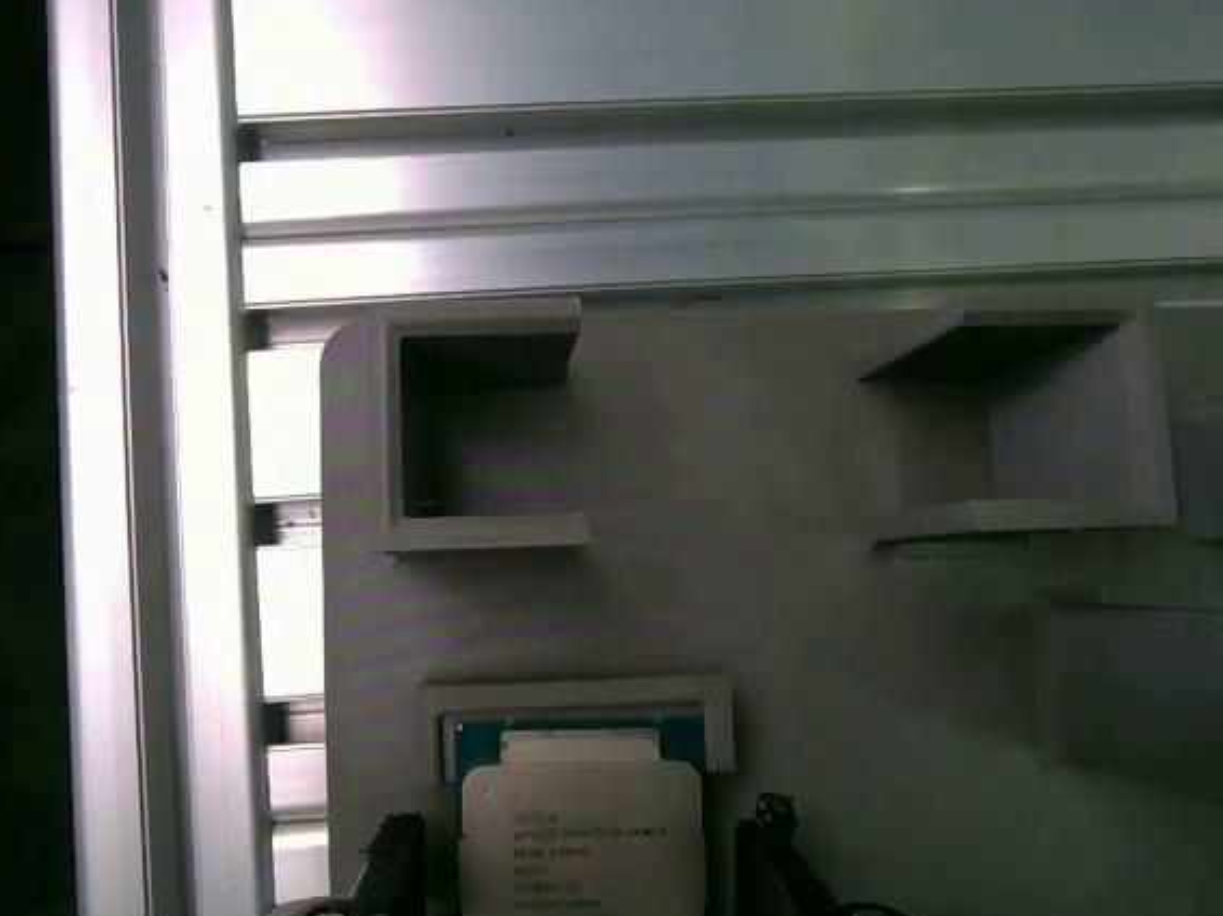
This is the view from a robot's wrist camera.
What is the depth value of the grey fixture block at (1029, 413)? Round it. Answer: 0.16m
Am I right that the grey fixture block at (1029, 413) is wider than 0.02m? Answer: yep
